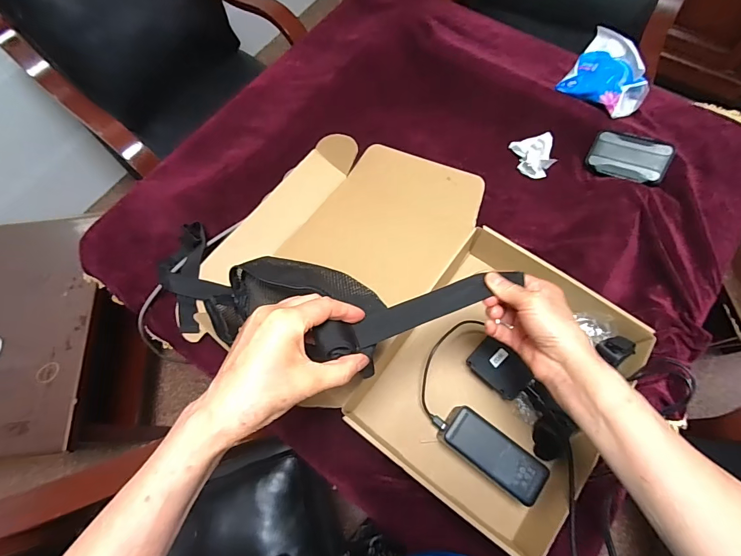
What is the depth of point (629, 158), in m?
0.685
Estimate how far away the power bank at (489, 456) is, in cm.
50.4
